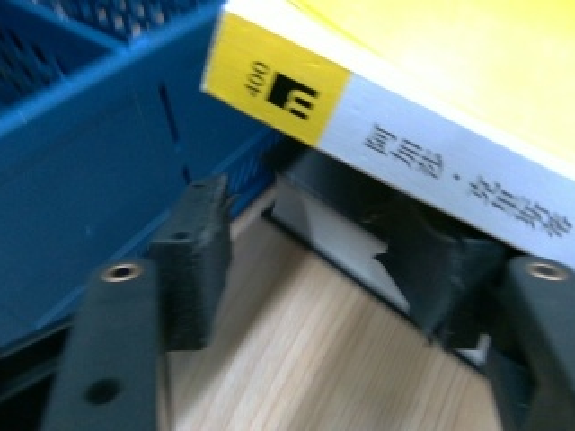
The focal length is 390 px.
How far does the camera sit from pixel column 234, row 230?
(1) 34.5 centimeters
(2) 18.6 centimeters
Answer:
2
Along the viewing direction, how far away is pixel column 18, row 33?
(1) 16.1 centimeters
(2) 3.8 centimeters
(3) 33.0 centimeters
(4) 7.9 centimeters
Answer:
1
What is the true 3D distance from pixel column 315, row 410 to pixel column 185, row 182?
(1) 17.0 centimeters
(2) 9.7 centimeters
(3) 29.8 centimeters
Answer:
2
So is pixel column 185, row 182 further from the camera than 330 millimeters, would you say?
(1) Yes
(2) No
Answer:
2
